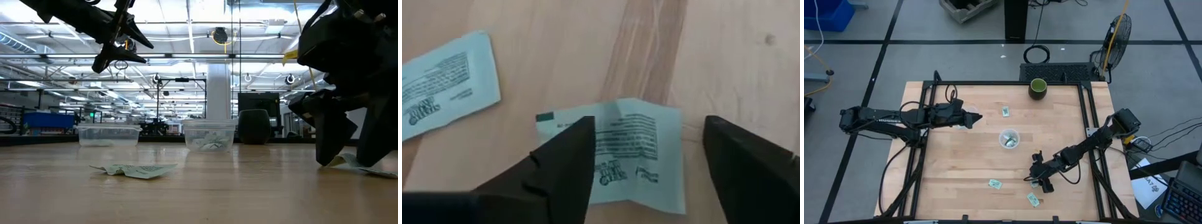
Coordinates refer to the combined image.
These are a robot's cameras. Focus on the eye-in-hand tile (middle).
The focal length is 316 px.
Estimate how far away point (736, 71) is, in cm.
11.5
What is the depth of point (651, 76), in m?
0.120
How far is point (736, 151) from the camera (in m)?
0.081
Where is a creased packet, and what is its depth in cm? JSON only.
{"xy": [631, 148], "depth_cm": 11.2}
